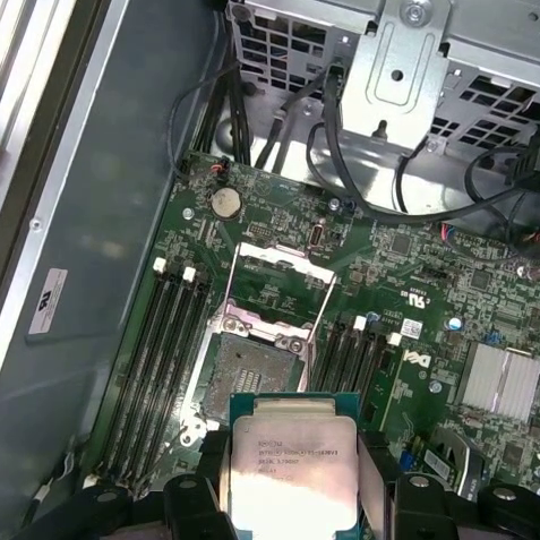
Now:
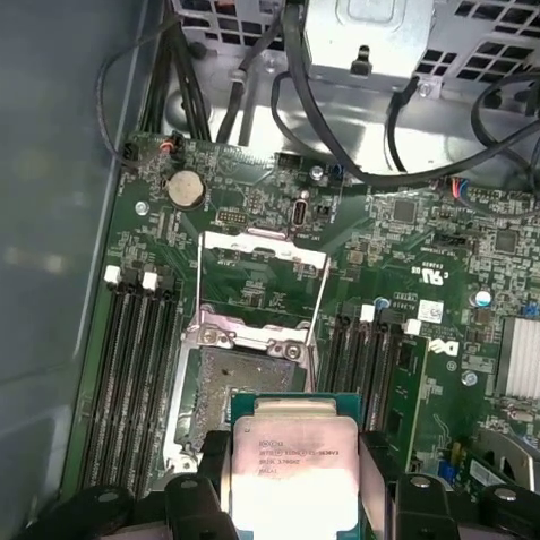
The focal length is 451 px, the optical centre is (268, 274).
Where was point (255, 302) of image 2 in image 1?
[270, 302]
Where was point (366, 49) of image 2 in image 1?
[384, 123]
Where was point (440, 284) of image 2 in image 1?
[422, 308]
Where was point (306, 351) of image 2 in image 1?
[306, 347]
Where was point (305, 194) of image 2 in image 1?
[322, 220]
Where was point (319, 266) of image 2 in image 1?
[327, 281]
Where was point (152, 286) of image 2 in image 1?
[190, 279]
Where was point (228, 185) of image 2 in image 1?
[260, 204]
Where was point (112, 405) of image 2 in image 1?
[143, 370]
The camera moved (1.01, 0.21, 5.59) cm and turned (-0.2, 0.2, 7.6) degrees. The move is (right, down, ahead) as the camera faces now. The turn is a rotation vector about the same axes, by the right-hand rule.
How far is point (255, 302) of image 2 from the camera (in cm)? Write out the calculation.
Match in image 1: (270, 302)
Lens distortion: small
Without the rotation = (270, 302) rotated by (0.2, -0.2, -7.6) degrees = (272, 300)
Shift in x = 272 - 255 = 17 px
Pixels from centre = 272 - 268 = 4 px
Depth = (focal length × move right - pixels from centre × move ahead) / shift = (451 × 1.01 - 4 × 5.59) / 17 = (455.51 - 22.36) / 17 = 433.15 / 17 = 25.5 cm
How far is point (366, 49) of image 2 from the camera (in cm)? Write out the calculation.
Match in image 1: (384, 123)
Lens distortion: small
Without the rotation = (384, 123) rotated by (0.2, -0.2, -7.6) degrees = (361, 107)
Shift in y = 107 - 49 = 58 px
Pixels from centre = 107 - 274 = -167 px
Depth = (focal length × move down - pixels from centre × move ahead) / shift = (451 × 0.21 - (-167) × 5.59) / 58 = (94.71 - (-933.53)) / 58 = 1028.24 / 58 = 17.7 cm
